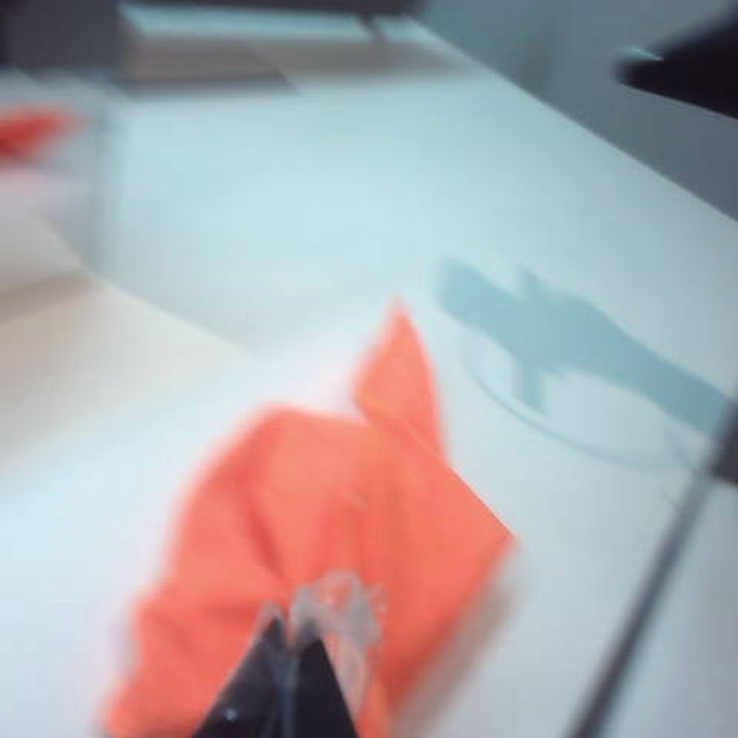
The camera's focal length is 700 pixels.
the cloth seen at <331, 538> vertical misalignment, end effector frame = 4 in down
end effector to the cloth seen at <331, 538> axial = 6 in
